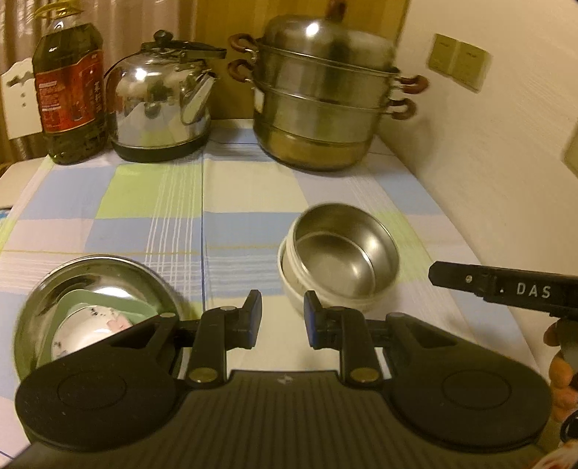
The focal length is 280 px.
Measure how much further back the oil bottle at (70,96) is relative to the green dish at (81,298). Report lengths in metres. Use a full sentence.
From the camera, the oil bottle at (70,96) is more distant than the green dish at (81,298) by 0.092 metres.

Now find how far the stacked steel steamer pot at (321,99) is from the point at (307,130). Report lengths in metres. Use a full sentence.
A straight line from the point at (307,130) to the stacked steel steamer pot at (321,99) would be 0.063 metres long.

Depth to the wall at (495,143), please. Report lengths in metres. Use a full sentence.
Along the camera's viewing axis, the wall at (495,143) is 0.374 metres out.

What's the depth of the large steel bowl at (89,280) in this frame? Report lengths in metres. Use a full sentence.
In camera coordinates, the large steel bowl at (89,280) has a depth of 0.260 metres.

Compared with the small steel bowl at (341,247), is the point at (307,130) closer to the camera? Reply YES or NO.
NO

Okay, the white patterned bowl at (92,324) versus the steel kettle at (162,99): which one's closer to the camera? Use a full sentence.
Of the white patterned bowl at (92,324) and the steel kettle at (162,99), nearest the camera position is the white patterned bowl.

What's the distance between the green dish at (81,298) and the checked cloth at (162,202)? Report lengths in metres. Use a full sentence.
Measured in 3D, the distance from the green dish at (81,298) to the checked cloth at (162,202) is 0.207 metres.

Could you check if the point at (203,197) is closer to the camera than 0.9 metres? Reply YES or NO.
YES

